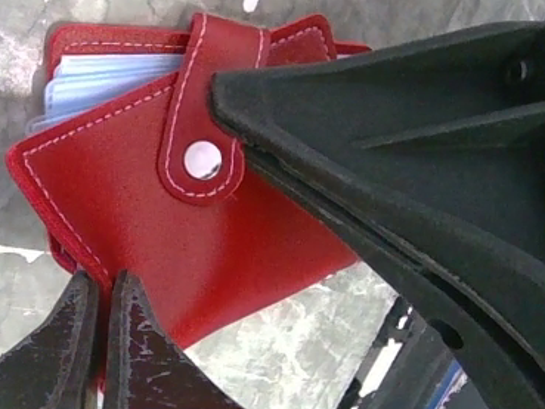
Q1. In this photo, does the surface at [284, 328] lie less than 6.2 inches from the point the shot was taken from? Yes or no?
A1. No.

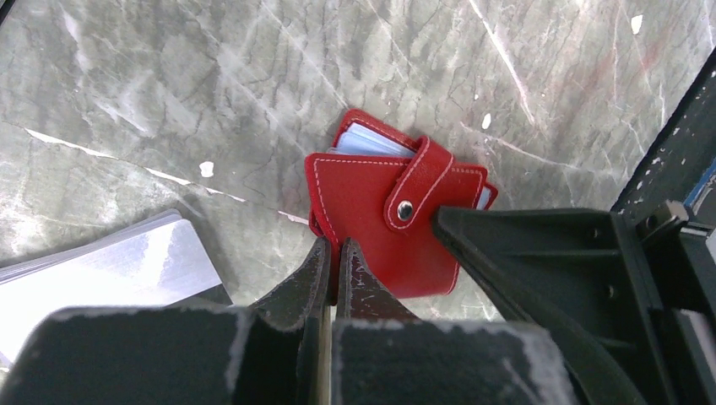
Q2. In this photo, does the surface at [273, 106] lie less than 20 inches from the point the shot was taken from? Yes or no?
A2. Yes.

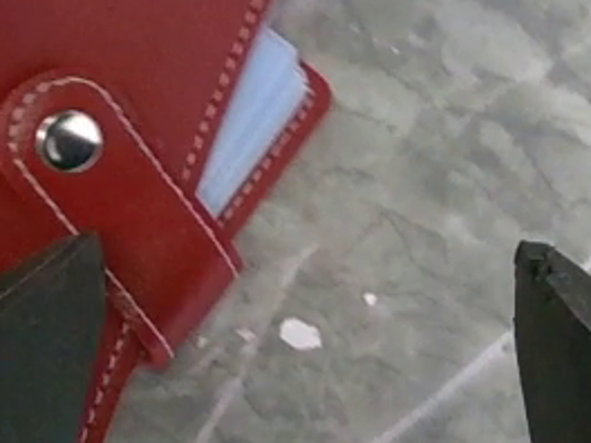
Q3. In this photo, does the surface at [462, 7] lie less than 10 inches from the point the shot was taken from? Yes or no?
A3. Yes.

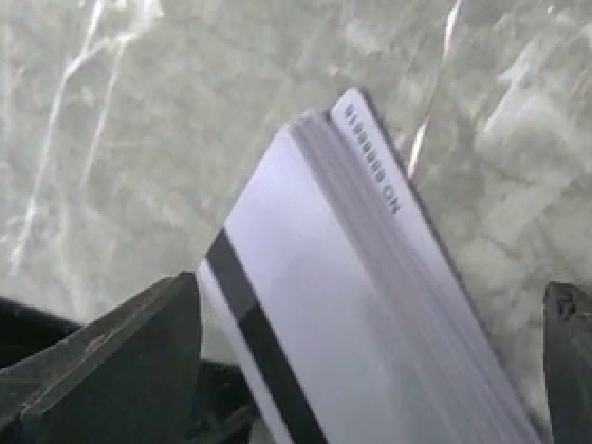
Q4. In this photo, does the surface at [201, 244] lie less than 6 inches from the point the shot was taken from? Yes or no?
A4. No.

